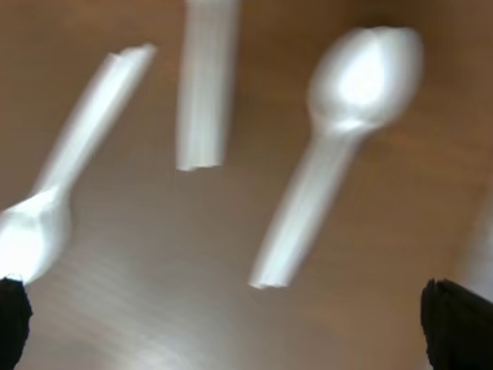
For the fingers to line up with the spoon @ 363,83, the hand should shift 87 mm right.
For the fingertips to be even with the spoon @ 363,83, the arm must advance 176 mm.
